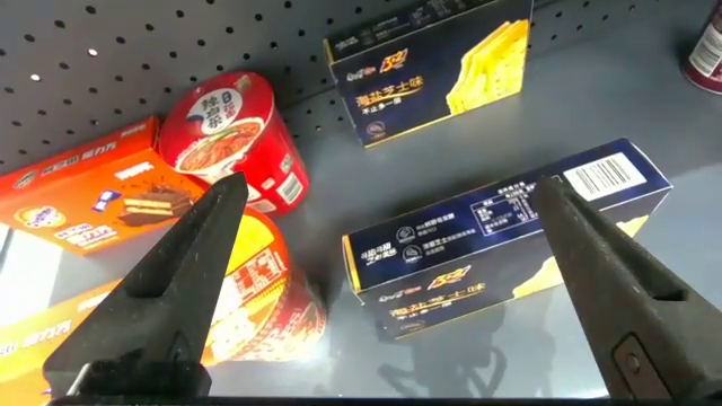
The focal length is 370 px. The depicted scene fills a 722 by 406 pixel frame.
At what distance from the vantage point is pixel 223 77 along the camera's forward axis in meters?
0.315

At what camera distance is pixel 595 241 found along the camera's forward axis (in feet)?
0.302

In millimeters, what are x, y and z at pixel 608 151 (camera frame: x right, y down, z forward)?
(130, -30, 194)

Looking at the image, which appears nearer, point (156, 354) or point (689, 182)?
point (156, 354)

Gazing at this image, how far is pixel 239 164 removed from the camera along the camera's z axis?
0.893 feet

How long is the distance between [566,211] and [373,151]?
27.8 cm

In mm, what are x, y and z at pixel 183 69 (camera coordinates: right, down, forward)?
(-147, -116, 306)

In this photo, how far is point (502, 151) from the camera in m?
0.333

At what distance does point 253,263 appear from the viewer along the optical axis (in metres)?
0.213

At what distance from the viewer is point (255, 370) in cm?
29.4

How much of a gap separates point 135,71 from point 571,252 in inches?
13.06

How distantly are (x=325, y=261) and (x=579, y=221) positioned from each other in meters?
0.247

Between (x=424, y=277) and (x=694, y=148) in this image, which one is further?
(x=694, y=148)

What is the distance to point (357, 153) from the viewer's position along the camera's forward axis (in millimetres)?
377

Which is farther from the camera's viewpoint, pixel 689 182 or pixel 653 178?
pixel 689 182

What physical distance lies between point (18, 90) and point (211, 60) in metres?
0.147

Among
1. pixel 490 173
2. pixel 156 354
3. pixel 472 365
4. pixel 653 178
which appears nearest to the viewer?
pixel 156 354

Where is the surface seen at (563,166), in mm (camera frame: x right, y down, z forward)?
(107, -23, 196)

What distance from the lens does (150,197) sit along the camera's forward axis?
354 millimetres

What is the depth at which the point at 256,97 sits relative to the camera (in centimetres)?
29.0

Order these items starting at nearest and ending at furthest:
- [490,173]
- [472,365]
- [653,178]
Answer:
[653,178], [472,365], [490,173]

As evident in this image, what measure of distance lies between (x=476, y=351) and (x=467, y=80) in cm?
22.7

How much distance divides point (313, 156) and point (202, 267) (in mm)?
310
